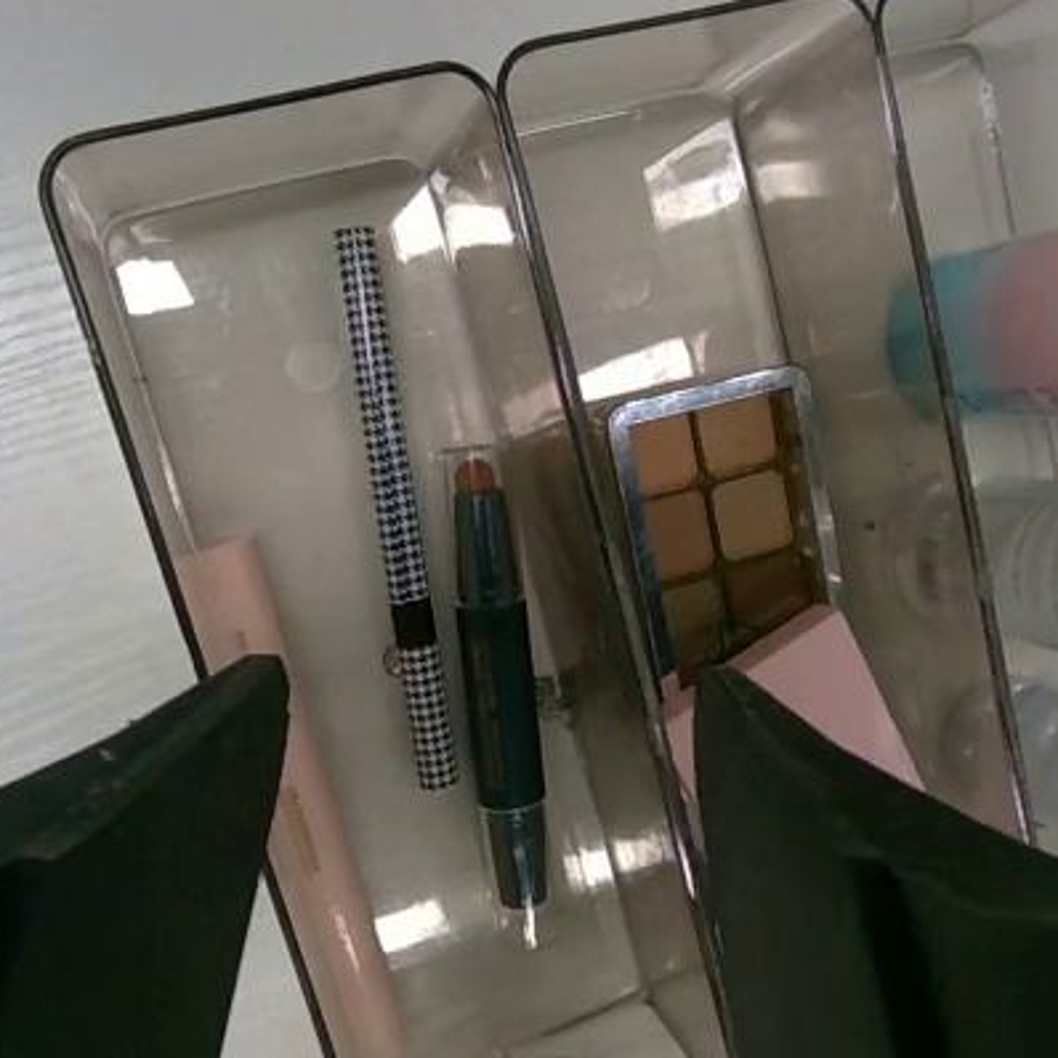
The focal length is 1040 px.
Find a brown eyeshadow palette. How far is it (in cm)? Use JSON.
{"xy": [721, 482], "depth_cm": 24.5}
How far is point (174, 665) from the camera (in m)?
0.235
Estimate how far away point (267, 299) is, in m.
0.231
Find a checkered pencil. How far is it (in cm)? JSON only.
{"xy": [360, 267], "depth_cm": 23.5}
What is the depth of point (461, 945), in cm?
26.2
